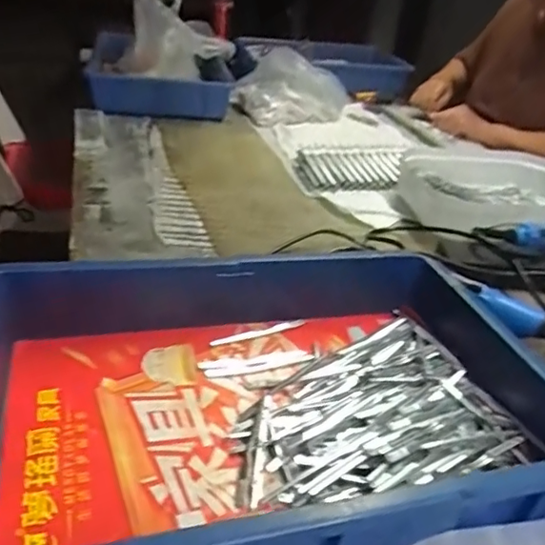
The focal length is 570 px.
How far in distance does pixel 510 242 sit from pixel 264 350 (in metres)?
0.399

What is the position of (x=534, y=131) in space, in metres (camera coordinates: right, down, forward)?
(0.552, -0.296, 1.193)

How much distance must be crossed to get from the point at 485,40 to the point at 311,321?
3.498 ft

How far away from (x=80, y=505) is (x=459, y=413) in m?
0.300

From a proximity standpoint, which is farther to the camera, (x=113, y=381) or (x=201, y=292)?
(x=201, y=292)

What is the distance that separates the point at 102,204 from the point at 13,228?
2.005 ft

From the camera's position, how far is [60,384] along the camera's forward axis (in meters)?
0.465

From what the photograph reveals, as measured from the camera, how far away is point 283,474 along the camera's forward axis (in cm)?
41.1

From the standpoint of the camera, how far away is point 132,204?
0.786 m

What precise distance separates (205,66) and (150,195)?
71.6 centimetres

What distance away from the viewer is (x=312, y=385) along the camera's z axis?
49.5cm

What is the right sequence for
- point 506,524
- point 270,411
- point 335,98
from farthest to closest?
1. point 335,98
2. point 270,411
3. point 506,524

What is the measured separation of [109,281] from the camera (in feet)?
1.669

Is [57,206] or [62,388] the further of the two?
[57,206]

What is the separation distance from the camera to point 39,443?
1.347 feet

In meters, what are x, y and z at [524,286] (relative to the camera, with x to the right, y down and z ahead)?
(0.308, 0.017, 0.693)

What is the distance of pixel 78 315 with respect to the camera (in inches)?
20.23

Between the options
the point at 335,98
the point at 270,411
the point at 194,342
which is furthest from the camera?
the point at 335,98

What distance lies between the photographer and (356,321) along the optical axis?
602mm

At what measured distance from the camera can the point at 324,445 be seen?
428 mm

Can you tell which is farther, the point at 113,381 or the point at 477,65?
the point at 477,65

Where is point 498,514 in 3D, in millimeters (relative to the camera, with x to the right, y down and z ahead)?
(155, 165, 387)

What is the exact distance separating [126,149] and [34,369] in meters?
0.560
